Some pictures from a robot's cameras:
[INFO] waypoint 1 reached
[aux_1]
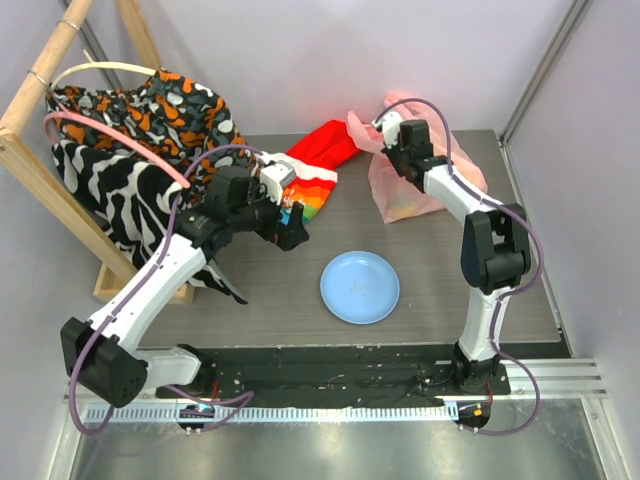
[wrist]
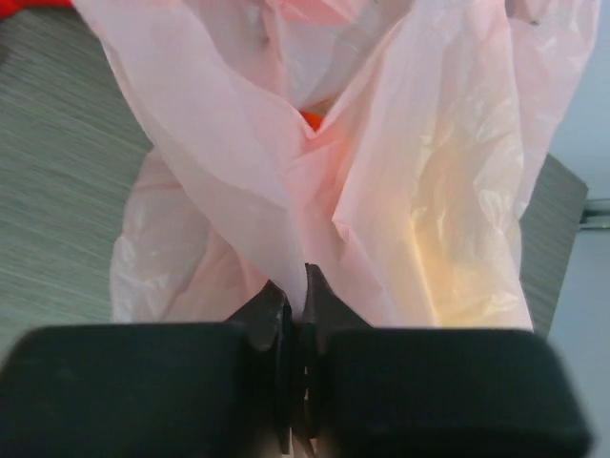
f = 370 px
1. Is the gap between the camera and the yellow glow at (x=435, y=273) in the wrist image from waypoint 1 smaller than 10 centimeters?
no
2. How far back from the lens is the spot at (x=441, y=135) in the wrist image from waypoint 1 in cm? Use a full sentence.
Looking through the camera, the spot at (x=441, y=135) in the wrist image from waypoint 1 is about 23.4 centimeters away.
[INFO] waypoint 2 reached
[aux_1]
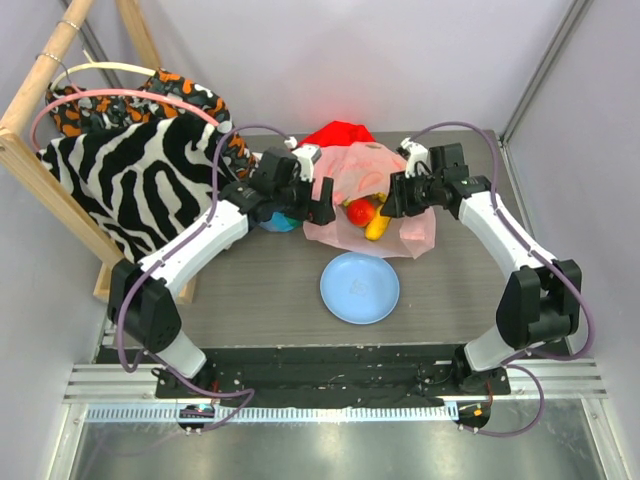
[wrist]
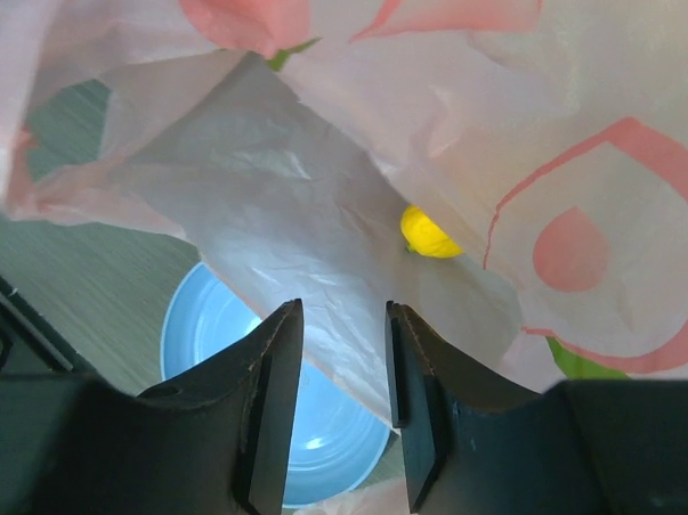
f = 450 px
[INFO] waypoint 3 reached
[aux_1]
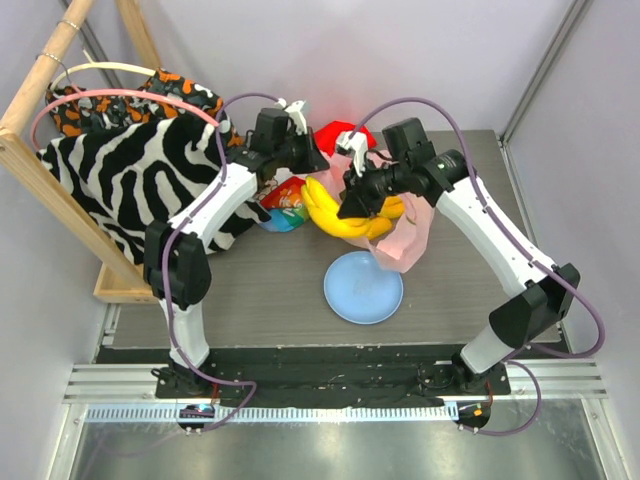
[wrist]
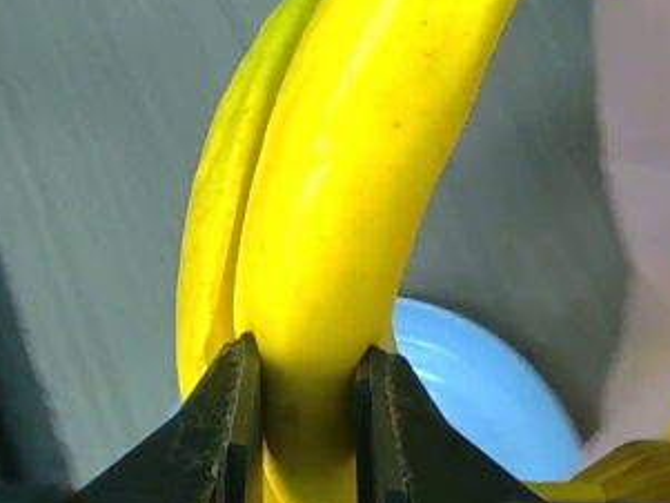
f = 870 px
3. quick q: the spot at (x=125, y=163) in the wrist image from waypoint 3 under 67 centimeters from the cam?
yes
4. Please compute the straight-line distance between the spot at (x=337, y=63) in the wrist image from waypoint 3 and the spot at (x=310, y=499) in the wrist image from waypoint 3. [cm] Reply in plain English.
Straight-line distance, the spot at (x=337, y=63) in the wrist image from waypoint 3 to the spot at (x=310, y=499) in the wrist image from waypoint 3: 7.0 centimeters.
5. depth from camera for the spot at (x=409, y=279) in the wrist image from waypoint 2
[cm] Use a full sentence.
The range from the camera to the spot at (x=409, y=279) in the wrist image from waypoint 2 is 29.2 centimeters.
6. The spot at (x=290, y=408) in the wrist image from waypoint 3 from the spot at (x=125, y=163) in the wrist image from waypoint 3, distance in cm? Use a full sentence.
Measured in 3D, the distance from the spot at (x=290, y=408) in the wrist image from waypoint 3 to the spot at (x=125, y=163) in the wrist image from waypoint 3 is 33.7 centimeters.
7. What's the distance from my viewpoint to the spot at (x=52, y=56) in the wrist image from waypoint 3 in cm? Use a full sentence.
The estimated depth of the spot at (x=52, y=56) in the wrist image from waypoint 3 from the camera is 46.4 centimeters.
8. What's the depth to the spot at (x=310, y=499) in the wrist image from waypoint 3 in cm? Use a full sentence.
The camera sees the spot at (x=310, y=499) in the wrist image from waypoint 3 at a depth of 14.2 centimeters.
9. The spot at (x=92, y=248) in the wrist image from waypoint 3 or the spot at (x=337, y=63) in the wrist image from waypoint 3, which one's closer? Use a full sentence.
Between the spot at (x=337, y=63) in the wrist image from waypoint 3 and the spot at (x=92, y=248) in the wrist image from waypoint 3, the lens is nearest to the spot at (x=337, y=63) in the wrist image from waypoint 3.
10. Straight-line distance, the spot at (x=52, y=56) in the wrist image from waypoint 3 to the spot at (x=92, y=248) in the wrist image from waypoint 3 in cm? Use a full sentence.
The straight-line distance between the spot at (x=52, y=56) in the wrist image from waypoint 3 and the spot at (x=92, y=248) in the wrist image from waypoint 3 is 10.6 centimeters.
